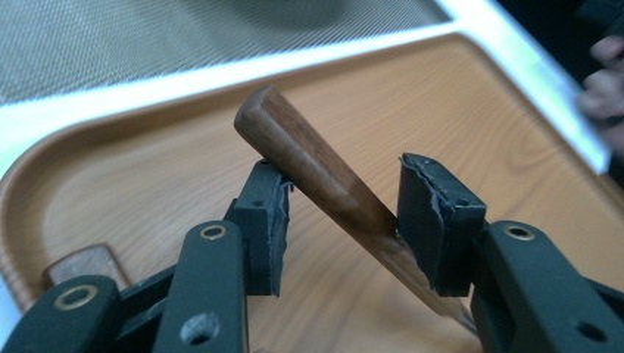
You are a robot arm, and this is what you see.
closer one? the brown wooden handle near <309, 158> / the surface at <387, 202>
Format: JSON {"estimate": "brown wooden handle near <309, 158>"}
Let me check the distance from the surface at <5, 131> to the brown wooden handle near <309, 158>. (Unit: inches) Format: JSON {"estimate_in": 4.0}
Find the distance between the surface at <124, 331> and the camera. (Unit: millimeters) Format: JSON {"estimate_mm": 58}
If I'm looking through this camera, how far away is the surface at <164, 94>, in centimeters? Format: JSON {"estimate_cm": 13.9}
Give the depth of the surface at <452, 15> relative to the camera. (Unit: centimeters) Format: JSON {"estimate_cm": 36.6}
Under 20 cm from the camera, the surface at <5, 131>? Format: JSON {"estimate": true}
